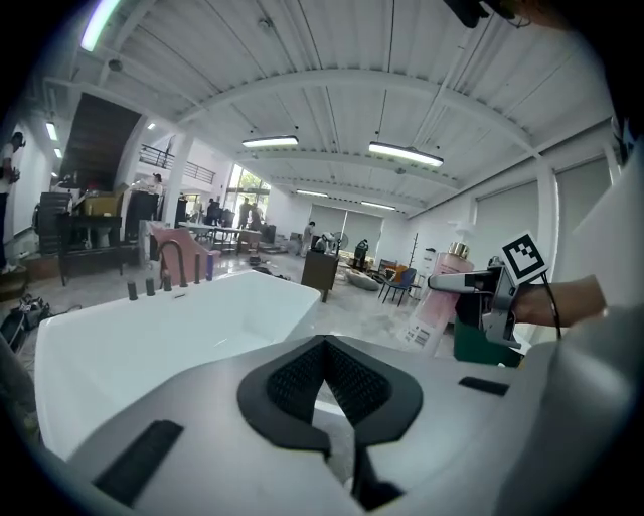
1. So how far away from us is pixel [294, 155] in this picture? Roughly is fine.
3.1 metres.
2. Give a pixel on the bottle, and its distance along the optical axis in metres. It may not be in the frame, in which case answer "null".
[441, 296], 0.2 metres
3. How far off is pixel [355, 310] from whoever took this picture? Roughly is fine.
2.4 metres.
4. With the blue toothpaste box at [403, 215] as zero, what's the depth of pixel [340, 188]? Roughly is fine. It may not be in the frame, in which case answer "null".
null
